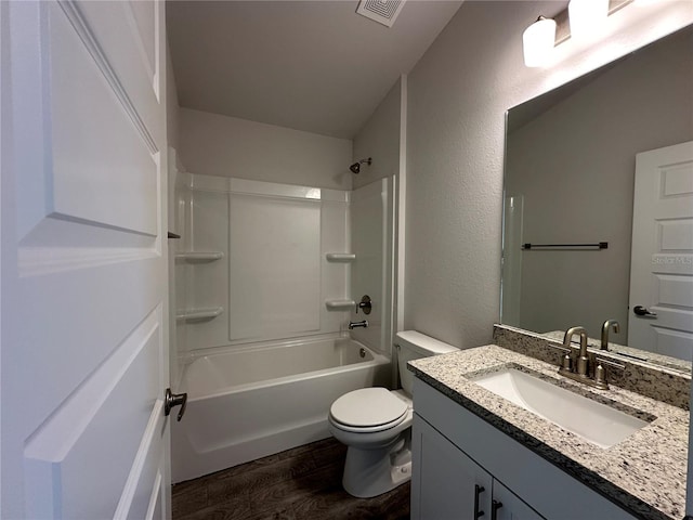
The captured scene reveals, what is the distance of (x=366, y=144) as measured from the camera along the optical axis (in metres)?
2.54

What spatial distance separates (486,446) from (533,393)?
368 millimetres

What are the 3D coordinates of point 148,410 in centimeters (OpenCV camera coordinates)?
(-41, 31, 59)

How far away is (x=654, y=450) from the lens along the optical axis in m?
0.67

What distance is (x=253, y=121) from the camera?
2.41m

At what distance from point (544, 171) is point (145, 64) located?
1.44 m

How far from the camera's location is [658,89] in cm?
94

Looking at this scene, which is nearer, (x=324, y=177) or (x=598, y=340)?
(x=598, y=340)

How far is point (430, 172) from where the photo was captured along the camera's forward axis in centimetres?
184

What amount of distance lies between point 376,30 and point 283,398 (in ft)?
7.56

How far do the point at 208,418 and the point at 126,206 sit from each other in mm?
1632

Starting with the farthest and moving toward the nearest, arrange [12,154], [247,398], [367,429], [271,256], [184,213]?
1. [271,256]
2. [184,213]
3. [247,398]
4. [367,429]
5. [12,154]

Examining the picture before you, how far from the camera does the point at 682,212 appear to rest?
88 cm

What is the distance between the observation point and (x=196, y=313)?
219 centimetres

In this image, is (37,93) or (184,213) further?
(184,213)

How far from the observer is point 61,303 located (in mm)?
260

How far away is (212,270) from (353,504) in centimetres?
181

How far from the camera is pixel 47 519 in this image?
0.76 feet

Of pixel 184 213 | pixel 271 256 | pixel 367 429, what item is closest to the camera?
pixel 367 429

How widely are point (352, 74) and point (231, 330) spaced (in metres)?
2.15

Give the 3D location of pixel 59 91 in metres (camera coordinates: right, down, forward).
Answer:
(-0.26, -0.15, 0.26)

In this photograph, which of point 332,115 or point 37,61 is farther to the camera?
point 332,115

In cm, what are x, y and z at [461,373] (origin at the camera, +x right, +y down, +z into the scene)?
(44, 43, 109)
